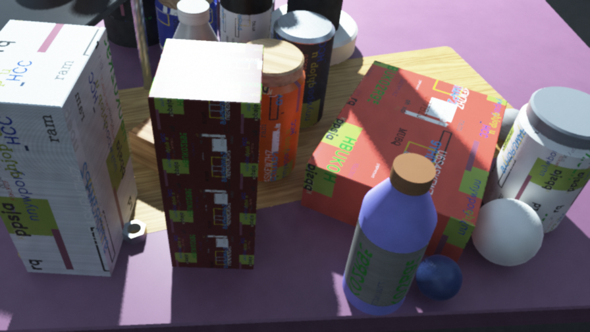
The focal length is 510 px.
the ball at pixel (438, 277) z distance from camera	17.0 inches.
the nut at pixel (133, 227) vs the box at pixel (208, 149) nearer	The box.
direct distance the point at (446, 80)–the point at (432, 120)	7.6 inches.
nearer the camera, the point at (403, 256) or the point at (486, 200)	The point at (403, 256).
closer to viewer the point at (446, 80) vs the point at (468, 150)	The point at (468, 150).
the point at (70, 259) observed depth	16.9 inches.
